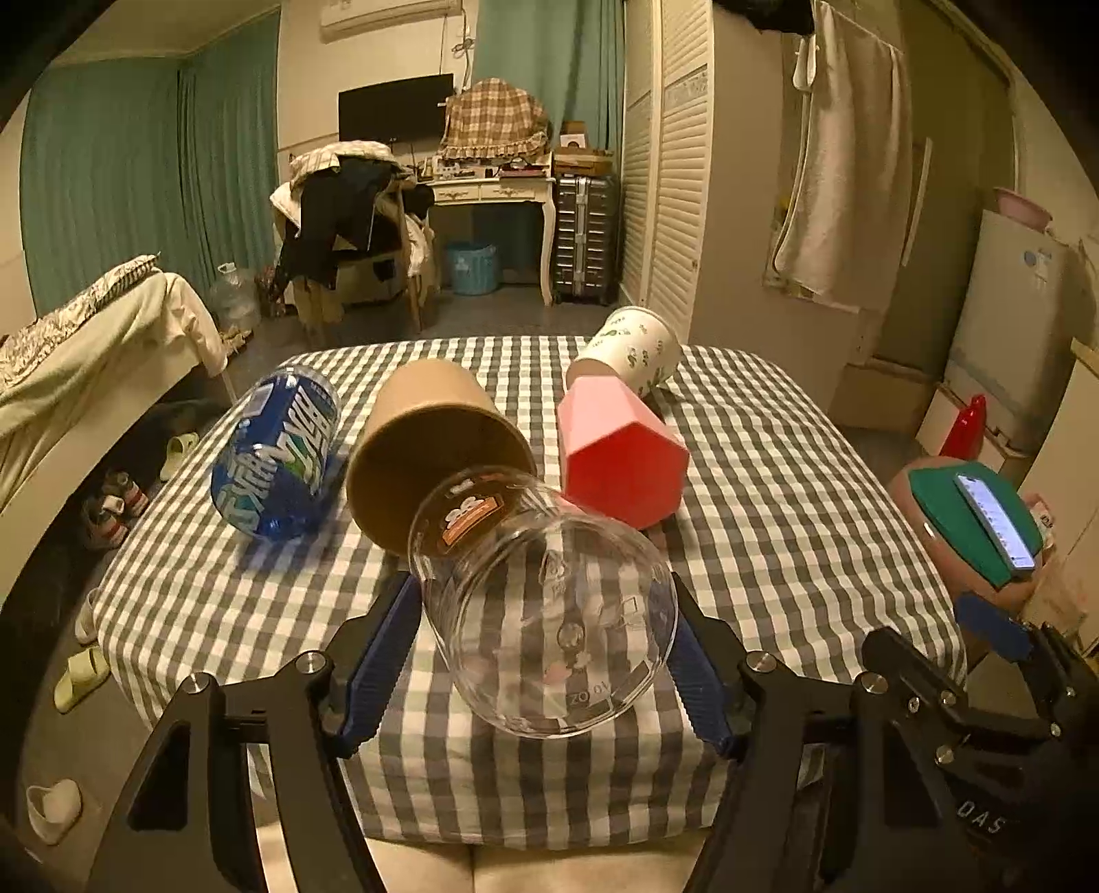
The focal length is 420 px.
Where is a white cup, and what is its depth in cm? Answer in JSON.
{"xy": [632, 351], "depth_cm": 28.5}
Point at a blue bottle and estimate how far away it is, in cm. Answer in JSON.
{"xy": [282, 461], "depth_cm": 18.4}
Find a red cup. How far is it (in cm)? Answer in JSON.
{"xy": [619, 454], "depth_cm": 19.1}
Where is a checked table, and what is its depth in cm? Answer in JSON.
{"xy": [790, 516], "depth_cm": 22.5}
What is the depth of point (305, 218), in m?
1.13
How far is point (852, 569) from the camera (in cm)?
19.2
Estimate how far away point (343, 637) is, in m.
0.08
